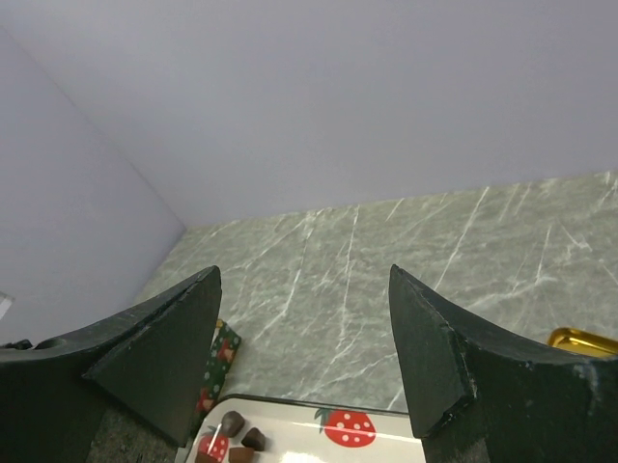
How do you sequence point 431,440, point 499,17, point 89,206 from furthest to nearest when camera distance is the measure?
point 89,206
point 499,17
point 431,440

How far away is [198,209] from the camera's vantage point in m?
0.995

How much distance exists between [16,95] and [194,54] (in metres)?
0.415

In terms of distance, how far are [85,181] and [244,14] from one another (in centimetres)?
55.5

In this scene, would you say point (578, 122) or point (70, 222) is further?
point (70, 222)

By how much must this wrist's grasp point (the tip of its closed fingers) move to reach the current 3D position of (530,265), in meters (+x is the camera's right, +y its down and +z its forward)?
(0.285, 0.029, 0.342)

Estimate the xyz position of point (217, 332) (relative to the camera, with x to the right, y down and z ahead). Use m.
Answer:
(-0.155, 0.162, 0.595)

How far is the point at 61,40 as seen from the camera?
2.460 feet

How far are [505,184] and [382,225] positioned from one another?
212 mm

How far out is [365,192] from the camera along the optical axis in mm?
742

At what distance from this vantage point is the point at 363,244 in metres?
0.670

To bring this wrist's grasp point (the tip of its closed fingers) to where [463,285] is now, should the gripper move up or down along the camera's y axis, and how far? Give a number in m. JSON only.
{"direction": "down", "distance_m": 0.058}

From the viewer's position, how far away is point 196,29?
2.050 feet

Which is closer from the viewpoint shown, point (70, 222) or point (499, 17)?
point (499, 17)

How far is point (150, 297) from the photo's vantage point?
0.888 m

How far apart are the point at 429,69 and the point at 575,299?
1.165 ft

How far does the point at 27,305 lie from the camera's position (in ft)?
2.448

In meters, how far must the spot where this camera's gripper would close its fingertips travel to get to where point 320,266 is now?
0.535

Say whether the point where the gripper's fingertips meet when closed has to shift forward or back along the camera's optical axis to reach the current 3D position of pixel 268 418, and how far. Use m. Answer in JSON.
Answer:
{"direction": "forward", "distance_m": 0.351}

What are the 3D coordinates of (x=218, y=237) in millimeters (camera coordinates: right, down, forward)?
(-240, 20, 936)

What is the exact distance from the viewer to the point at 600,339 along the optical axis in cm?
38.1

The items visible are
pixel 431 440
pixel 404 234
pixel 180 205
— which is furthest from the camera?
pixel 180 205

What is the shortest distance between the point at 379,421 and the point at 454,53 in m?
0.479

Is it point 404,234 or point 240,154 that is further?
point 240,154

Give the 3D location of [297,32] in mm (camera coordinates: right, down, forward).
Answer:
(-28, -298, 568)

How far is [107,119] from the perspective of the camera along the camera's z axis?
87.0cm

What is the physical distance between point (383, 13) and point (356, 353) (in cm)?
46.3
